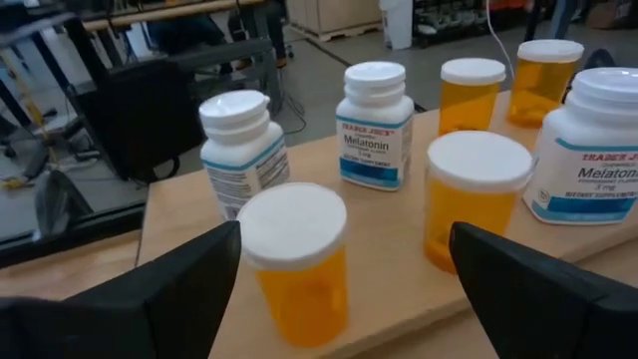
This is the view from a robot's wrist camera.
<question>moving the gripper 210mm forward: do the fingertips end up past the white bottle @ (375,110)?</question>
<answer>Yes.</answer>
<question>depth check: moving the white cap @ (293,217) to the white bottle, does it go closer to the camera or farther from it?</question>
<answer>farther</answer>
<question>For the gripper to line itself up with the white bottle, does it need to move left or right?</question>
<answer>right</answer>
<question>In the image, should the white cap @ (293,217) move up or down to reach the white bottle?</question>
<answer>up</answer>
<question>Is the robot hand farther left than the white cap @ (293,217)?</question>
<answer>No.</answer>
